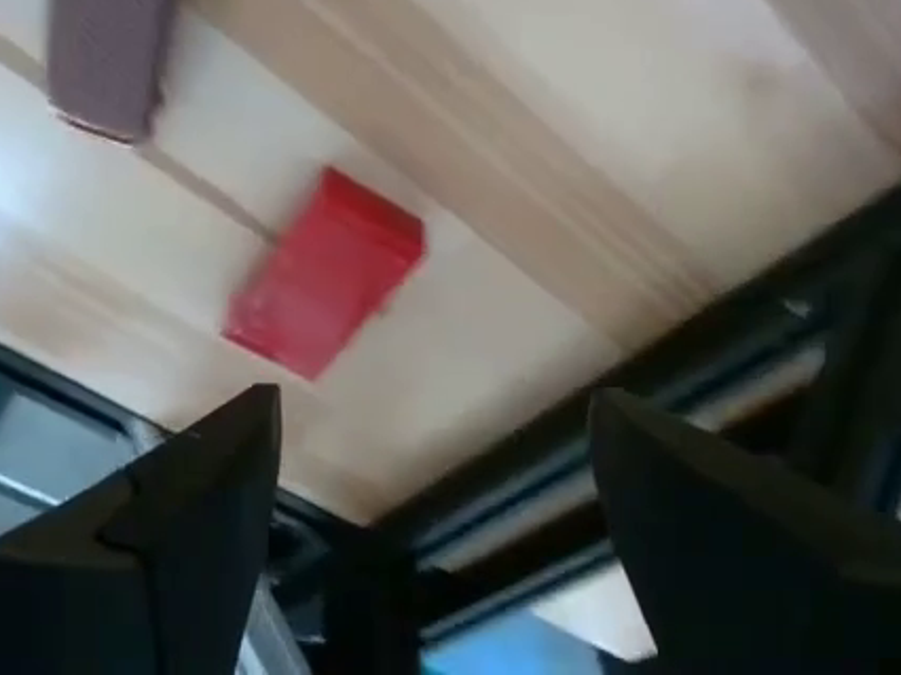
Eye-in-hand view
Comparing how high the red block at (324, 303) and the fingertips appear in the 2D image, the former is higher.
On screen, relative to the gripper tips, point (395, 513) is lower.
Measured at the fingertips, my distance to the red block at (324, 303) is 4 in.
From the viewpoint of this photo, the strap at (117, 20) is 6 in away.
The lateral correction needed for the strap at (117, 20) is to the left.
